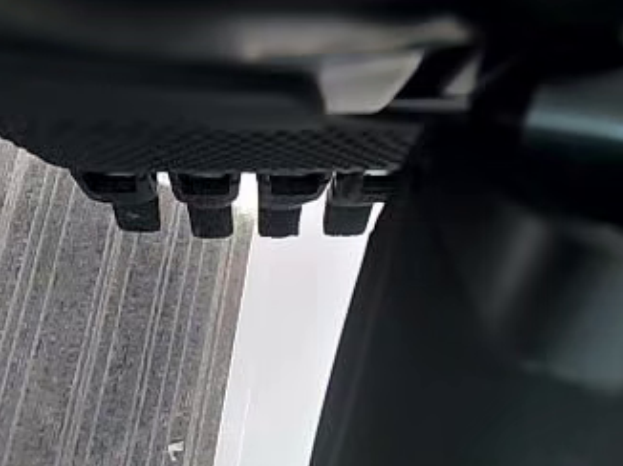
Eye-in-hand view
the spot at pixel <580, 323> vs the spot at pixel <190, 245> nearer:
the spot at pixel <580, 323>
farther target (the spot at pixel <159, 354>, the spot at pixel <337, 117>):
the spot at pixel <159, 354>
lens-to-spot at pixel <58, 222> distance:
60.6 centimeters
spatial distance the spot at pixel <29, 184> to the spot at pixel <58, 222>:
5.1 centimeters
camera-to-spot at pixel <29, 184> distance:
60.7 centimeters
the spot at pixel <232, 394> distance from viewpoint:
60.1 centimeters
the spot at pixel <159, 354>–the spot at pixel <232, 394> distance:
9.2 centimeters
